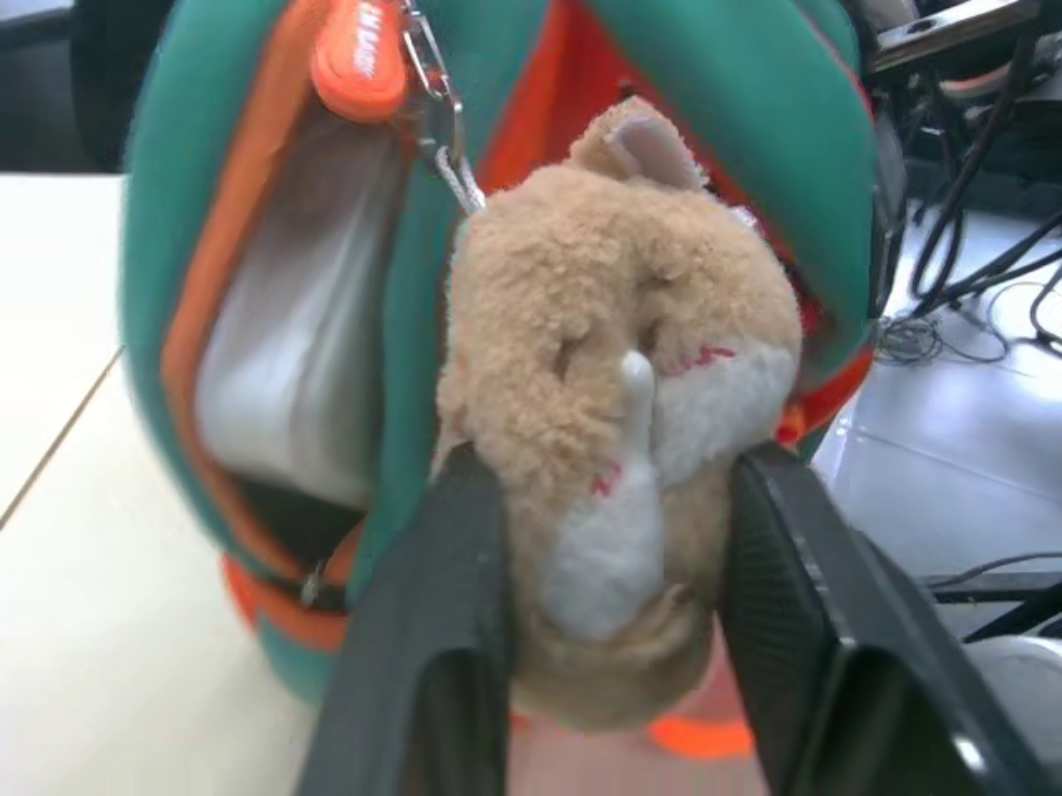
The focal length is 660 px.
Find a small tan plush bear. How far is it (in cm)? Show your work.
Pixel: (624, 335)
Edges: (579, 728), (649, 107)
Size in pixels = √((649 − 579)² + (728 − 107)²) = 625 px
Actual size ≈ 8.1 cm
Distance from the camera = focal length × actual size / size in pixels = 660 × 8.1 / 625 = 8.6 cm
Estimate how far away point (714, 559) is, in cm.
7.9
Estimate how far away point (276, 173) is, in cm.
11.1
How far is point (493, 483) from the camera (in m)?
0.074
